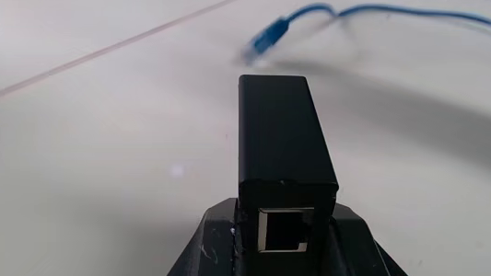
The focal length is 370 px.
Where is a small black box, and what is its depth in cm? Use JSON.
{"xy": [288, 185], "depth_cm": 7.2}
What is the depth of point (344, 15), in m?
0.320
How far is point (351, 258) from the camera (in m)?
0.068
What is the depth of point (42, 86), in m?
0.196
